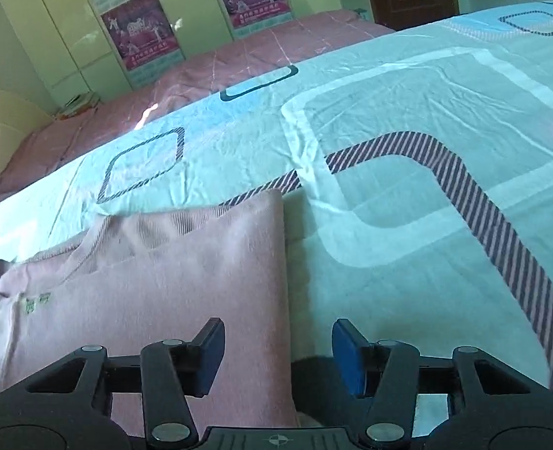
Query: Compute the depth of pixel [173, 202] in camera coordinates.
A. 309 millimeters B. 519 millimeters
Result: A.
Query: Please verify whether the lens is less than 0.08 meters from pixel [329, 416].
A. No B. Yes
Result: A.
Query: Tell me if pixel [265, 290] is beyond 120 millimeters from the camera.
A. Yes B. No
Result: A.
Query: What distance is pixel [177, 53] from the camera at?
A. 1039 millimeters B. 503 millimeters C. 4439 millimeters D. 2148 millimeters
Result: D.
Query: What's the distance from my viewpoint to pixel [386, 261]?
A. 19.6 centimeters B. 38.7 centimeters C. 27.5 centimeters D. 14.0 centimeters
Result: A.
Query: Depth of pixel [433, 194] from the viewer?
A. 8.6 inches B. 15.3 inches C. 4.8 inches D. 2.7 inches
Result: A.
